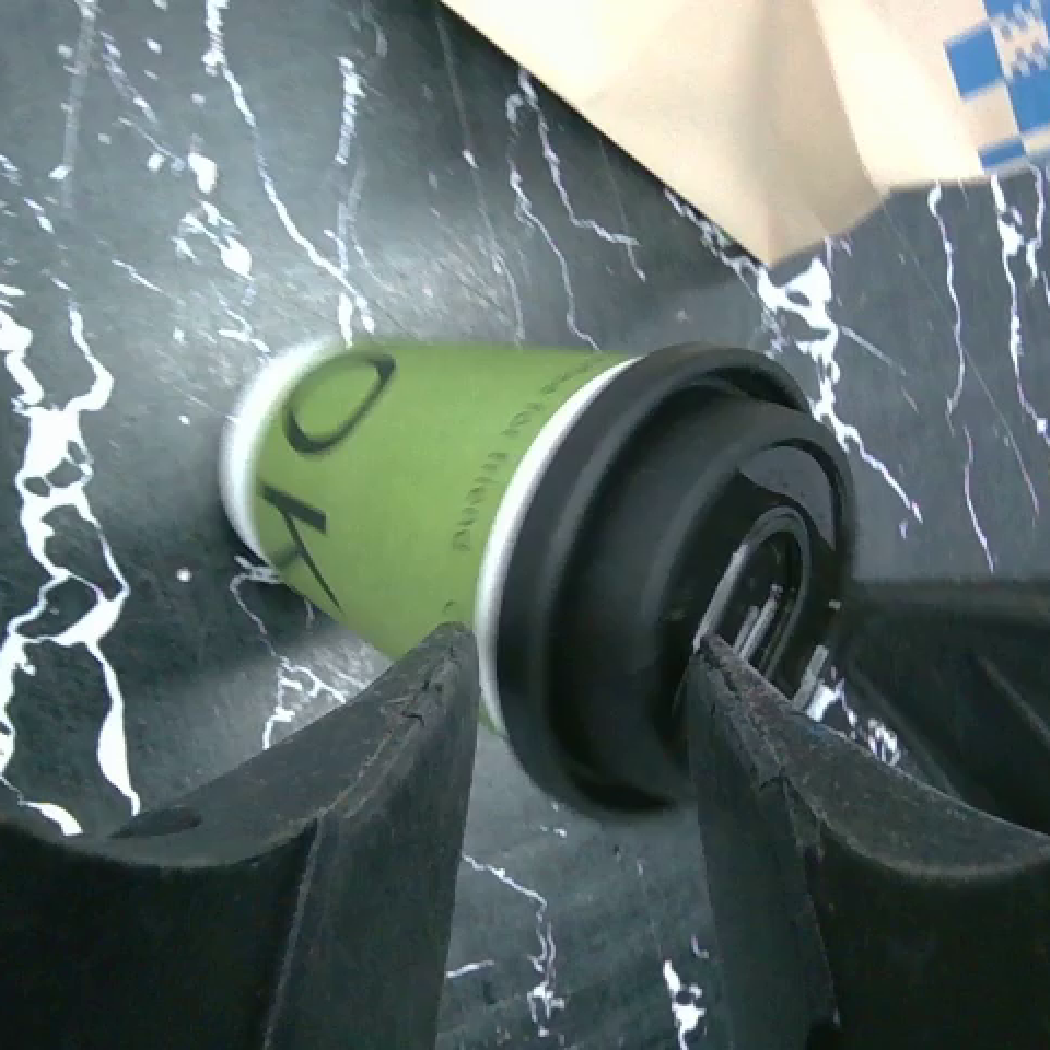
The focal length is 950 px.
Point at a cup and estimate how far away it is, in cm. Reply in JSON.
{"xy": [574, 502], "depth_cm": 14.7}
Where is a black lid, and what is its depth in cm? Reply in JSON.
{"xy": [683, 541], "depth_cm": 14.5}
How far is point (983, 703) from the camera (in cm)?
17.2
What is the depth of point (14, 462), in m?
0.224
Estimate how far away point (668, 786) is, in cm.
15.8
